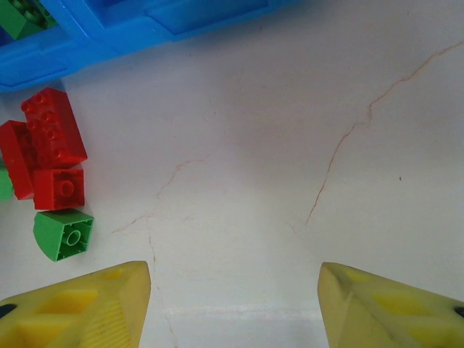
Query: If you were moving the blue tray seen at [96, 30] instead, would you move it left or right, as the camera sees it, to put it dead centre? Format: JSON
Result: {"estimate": "right"}
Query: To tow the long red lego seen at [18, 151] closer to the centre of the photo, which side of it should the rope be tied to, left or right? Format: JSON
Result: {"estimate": "right"}
